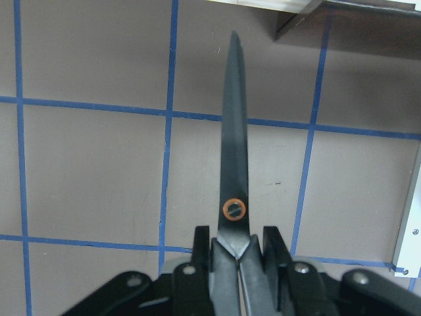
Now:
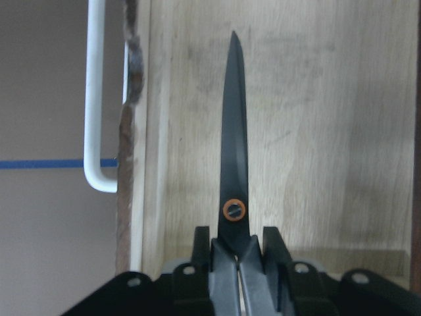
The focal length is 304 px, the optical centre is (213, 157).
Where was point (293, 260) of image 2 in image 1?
on the gripper
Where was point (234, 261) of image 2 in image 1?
moved
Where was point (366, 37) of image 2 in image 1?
out of view
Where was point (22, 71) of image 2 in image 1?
out of view
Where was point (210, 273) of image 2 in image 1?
moved
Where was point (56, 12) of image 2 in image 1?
out of view
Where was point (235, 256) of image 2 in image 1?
moved
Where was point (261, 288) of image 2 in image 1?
moved
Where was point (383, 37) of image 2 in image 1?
out of view
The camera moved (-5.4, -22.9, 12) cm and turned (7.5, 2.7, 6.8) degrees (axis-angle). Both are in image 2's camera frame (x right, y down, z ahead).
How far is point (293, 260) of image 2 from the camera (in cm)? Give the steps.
Same point in image 1: it moves with the camera, so can't triangulate
Depth ~ 12.6 cm
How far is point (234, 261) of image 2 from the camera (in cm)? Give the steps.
Same point in image 1: it moved, so can't triangulate
Depth ~ 14.1 cm
